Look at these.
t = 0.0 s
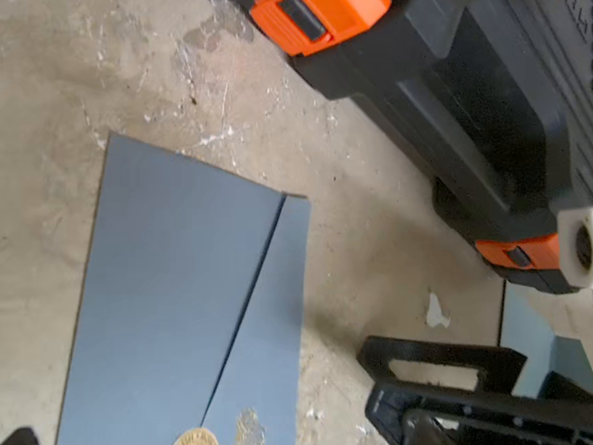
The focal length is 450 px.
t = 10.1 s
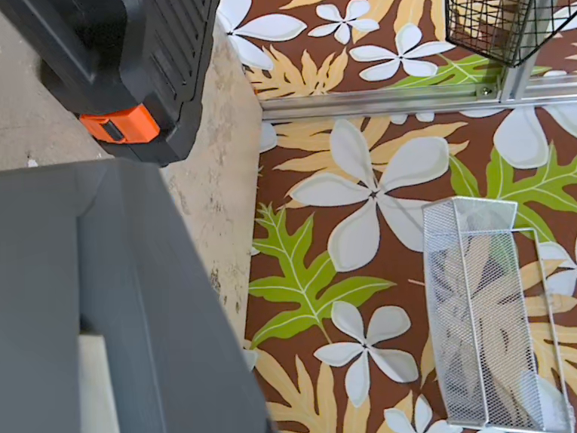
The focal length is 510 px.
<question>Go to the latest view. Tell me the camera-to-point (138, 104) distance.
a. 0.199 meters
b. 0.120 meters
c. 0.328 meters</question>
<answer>c</answer>
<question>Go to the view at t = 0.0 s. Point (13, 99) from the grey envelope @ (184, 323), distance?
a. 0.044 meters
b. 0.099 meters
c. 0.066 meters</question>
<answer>b</answer>
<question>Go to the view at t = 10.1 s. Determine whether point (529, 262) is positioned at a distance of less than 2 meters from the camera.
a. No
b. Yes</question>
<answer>b</answer>
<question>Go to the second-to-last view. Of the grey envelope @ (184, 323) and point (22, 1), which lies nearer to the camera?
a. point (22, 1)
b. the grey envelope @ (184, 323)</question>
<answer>a</answer>
